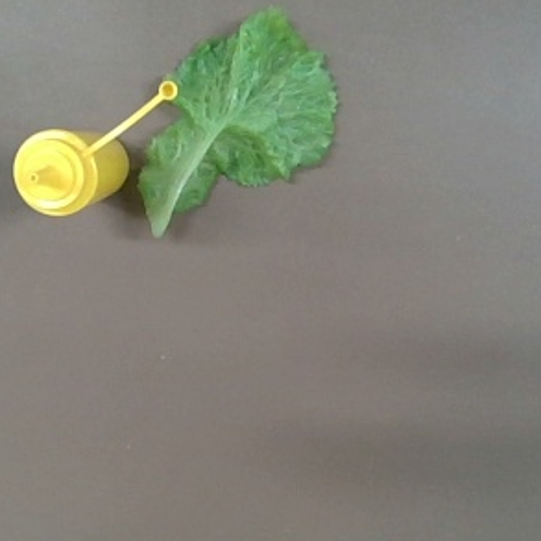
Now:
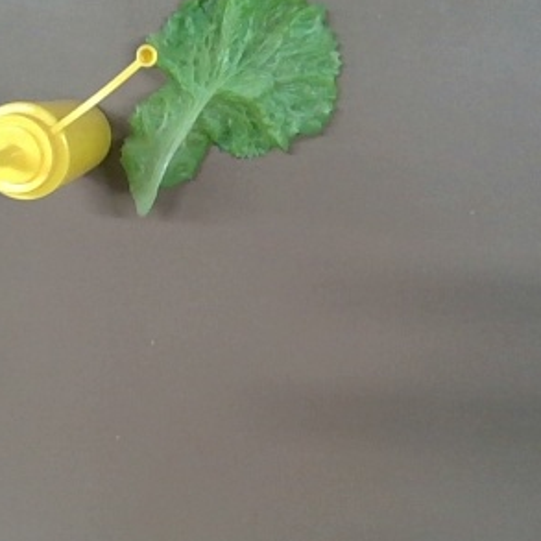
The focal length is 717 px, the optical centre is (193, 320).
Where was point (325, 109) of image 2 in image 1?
[324, 143]
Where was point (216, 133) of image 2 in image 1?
[225, 164]
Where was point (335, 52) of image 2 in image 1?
[332, 92]
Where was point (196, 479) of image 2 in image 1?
[202, 488]
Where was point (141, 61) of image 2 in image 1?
[163, 95]
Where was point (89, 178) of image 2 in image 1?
[108, 202]
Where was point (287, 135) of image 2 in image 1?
[289, 166]
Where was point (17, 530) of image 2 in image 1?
[30, 538]
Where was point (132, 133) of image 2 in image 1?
[148, 163]
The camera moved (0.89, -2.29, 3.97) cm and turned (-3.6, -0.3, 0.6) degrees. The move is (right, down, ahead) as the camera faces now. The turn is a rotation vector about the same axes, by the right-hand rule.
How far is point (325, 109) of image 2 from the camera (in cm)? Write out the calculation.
Same point in image 1: (324, 143)
Lens distortion: small
Without the rotation = (324, 143) rotated by (3.6, 0.3, -0.6) degrees = (328, 93)
Shift in y = 93 - 109 = -16 px
Pixels from centre = 93 - 320 = -227 px
Depth = (focal length × move down - pixels from centre × move ahead) / shift = (717 × (-2.29) - (-227) × 3.97) / (-16) = (-1641.93 - (-901.19)) / (-16) = -740.74 / (-16) = 46.3 cm
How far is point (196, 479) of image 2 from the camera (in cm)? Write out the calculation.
Same point in image 1: (202, 488)
Lens distortion: small
Without the rotation = (202, 488) rotated by (3.6, 0.3, -0.6) degrees = (207, 441)
Shift in y = 441 - 479 = -38 px
Pixels from centre = 441 - 320 = 121 px
Depth = (focal length × move down - pixels from centre × move ahead) / shift = (717 × (-2.29) - 121 × 3.97) / (-38) = (-1641.93 - 480.37) / (-38) = -2122.3 / (-38) = 55.9 cm
